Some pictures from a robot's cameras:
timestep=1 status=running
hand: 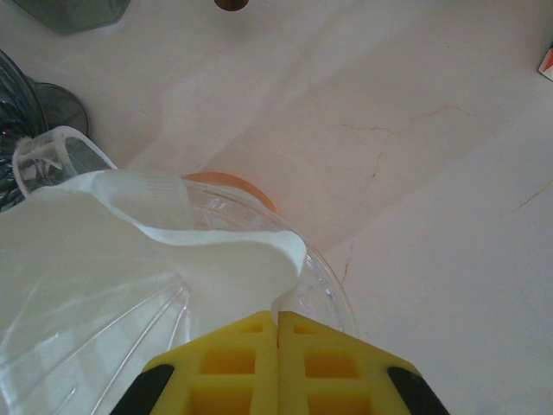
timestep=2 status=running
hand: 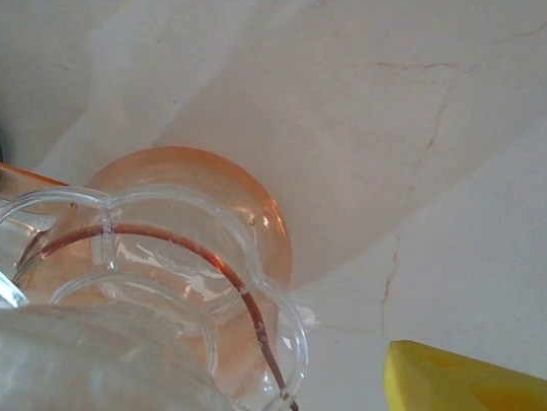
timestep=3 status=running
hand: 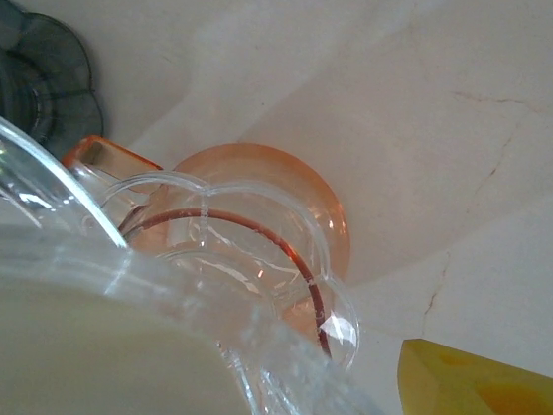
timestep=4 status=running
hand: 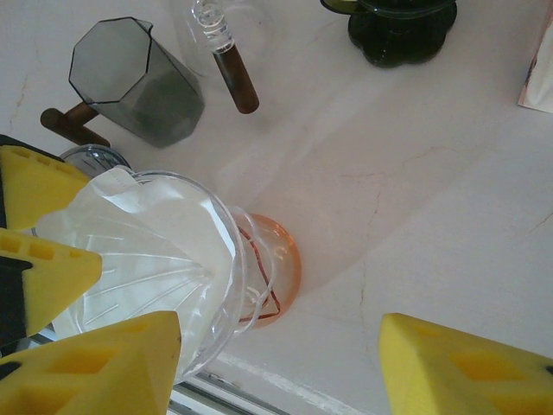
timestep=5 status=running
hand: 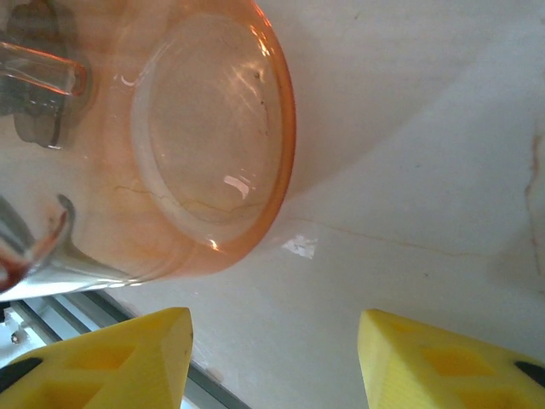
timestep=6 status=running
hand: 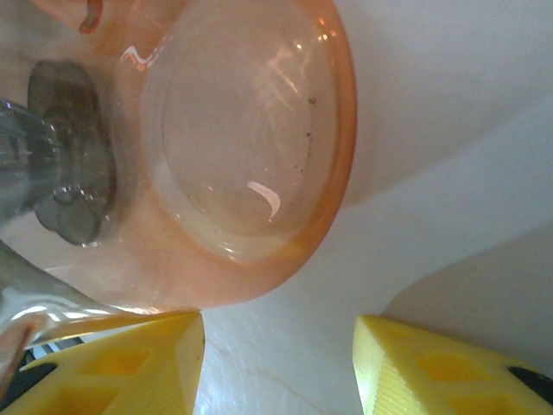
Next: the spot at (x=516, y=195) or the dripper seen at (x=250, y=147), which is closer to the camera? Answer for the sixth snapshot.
the spot at (x=516, y=195)
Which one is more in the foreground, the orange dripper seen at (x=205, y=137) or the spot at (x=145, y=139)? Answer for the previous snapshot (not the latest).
the orange dripper seen at (x=205, y=137)
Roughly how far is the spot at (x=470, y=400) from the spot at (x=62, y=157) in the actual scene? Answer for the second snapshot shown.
182 mm
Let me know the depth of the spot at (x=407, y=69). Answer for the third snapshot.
186 mm
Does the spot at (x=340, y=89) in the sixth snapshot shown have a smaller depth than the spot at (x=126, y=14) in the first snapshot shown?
yes
